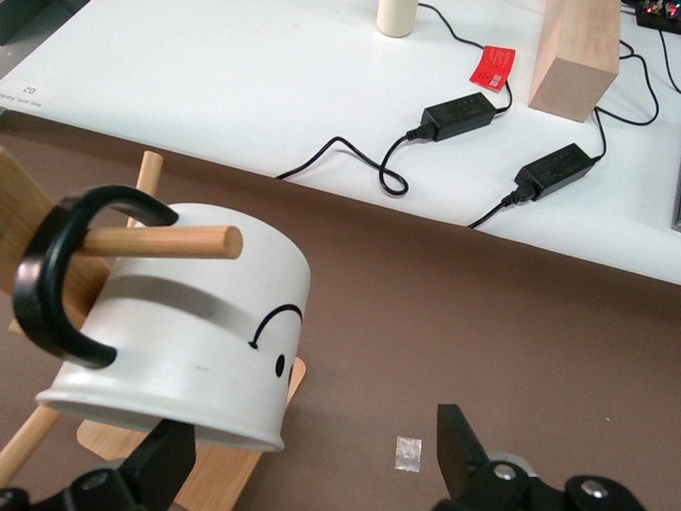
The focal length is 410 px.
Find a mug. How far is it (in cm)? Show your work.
Pixel: (199, 332)
Endpoints: (15, 291), (297, 338)
Apparent size = sqrt((297 - 15)^2 + (338 - 291)^2) = 286 px
Actual size ≈ 9.7 cm
Depth = focal length * actual size / apparent size = 410 * 9.7 / 286 = 13.9 cm
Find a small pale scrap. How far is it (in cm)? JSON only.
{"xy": [408, 451], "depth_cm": 39.9}
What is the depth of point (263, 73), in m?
0.67
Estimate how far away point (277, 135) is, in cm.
60.5
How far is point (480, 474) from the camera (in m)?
0.10
